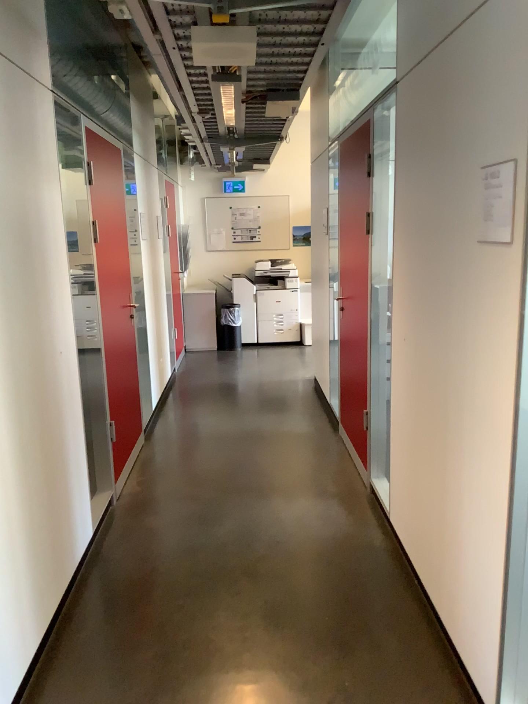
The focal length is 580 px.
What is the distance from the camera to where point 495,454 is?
1653 millimetres

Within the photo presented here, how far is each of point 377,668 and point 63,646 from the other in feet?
3.87

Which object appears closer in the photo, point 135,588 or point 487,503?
point 487,503

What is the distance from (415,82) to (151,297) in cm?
312

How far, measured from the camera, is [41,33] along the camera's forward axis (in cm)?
241

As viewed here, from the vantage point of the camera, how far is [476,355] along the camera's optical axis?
69.3 inches

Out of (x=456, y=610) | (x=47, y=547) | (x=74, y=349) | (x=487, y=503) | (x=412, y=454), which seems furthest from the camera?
(x=74, y=349)

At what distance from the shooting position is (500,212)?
5.14ft

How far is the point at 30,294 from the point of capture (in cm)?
213

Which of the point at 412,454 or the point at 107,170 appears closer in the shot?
the point at 412,454

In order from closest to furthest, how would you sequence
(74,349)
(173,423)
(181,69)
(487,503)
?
1. (487,503)
2. (74,349)
3. (181,69)
4. (173,423)

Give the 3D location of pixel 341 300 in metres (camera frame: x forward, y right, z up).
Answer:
(3.86, 0.52, 0.29)

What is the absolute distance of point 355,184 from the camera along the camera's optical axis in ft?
11.3

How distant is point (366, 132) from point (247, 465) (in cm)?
219

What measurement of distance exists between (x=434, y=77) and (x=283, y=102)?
58.3 inches

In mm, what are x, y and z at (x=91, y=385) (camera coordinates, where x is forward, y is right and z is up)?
(3094, -914, -216)

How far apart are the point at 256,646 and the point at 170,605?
0.45 m

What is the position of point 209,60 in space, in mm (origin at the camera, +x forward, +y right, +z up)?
(2504, -231, 1220)

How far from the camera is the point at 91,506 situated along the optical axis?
314cm

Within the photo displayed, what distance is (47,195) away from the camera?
7.59 ft

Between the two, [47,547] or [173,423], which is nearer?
[47,547]

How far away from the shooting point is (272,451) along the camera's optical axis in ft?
13.5

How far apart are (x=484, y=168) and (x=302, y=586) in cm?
187
